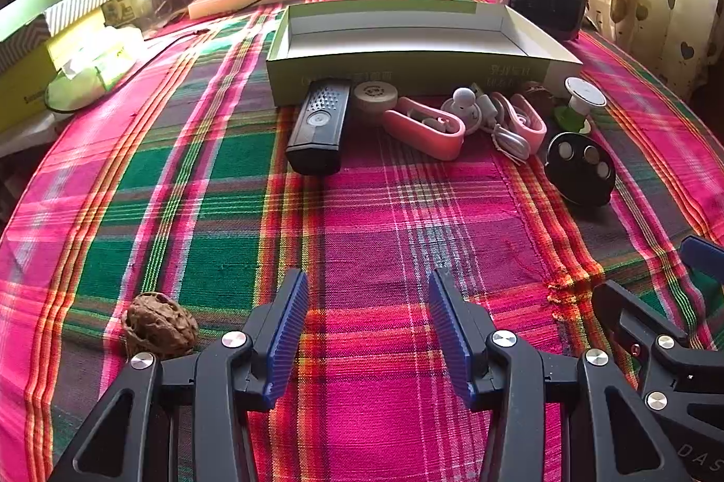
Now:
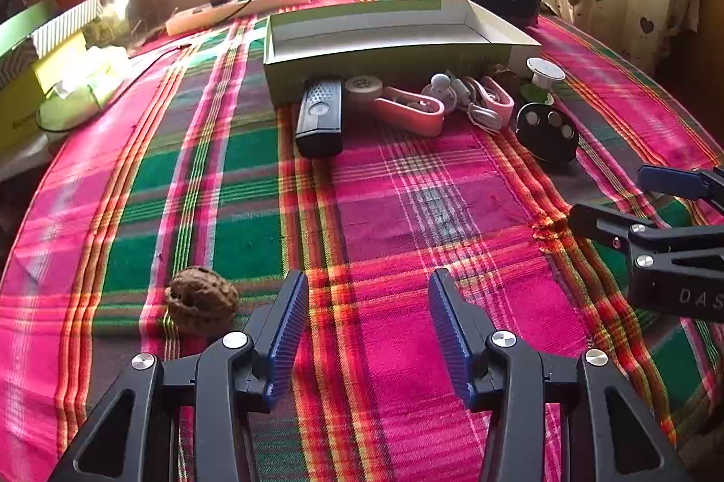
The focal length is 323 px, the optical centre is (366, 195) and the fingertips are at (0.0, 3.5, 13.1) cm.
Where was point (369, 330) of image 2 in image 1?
[335, 392]
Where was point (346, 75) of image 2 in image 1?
[360, 79]
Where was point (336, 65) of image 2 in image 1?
[351, 67]
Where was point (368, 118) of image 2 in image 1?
[376, 132]
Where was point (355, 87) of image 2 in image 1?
[365, 94]
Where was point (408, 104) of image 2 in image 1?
[423, 121]
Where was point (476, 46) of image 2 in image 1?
[511, 58]
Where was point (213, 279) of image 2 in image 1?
[169, 313]
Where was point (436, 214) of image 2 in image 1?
[437, 260]
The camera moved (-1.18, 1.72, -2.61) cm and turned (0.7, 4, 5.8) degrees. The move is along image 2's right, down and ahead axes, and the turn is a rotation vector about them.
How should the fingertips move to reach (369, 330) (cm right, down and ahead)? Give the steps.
Match in image 1: (335, 392)
Lens distortion: too large to triangulate
Depth: about 12.3 cm
Right of the camera: about 0.1 cm
Down from the camera: about 5.4 cm
From the fingertips = (right, down, depth) - fingertips = (0.1, 5.4, 12.3) - (0.0, 3.5, 13.1) = (0.1, 1.9, -0.8) cm
Between the fingers? maybe
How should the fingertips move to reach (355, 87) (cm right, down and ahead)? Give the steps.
Match in image 1: (365, 94)
Lens distortion: small
Without the rotation = (365, 94) rotated by (-0.7, -4, -5.8) degrees = (332, 100)
Parallax in x = 332 - 355 = -23 px
Pixels from centre = 332 - 366 = -34 px
Depth = (focal length * move right - pixels from centre * move ahead) / parallax = (323 * (-1.18) - (-34) * (-2.61)) / (-23) = (-381.14 - 88.74) / (-23) = -469.88 / (-23) = 20.4 cm
Right of the camera: about -0.8 cm
Down from the camera: about -7.2 cm
From the fingertips = (right, down, depth) - fingertips = (-0.8, -7.2, 20.4) - (0.0, 3.5, 13.1) = (-0.8, -10.7, 7.3) cm
Between the fingers? no
